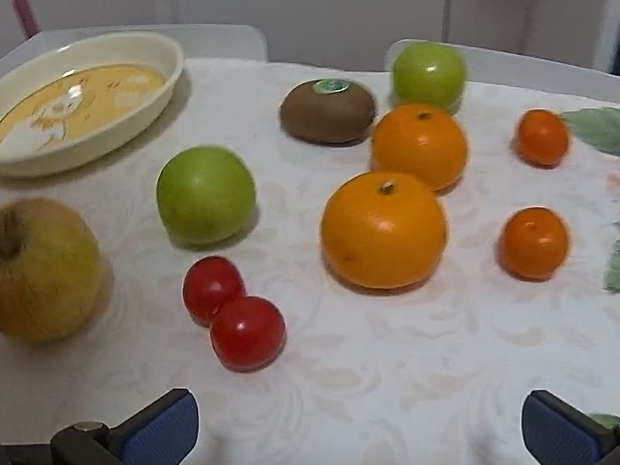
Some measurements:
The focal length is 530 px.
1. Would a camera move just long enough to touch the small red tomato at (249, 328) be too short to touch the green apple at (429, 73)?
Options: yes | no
yes
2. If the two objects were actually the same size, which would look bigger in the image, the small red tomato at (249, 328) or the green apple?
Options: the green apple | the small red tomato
the small red tomato
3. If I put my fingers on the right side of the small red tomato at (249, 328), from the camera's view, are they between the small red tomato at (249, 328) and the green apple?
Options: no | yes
yes
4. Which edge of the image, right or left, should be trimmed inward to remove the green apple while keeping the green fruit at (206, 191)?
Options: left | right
right
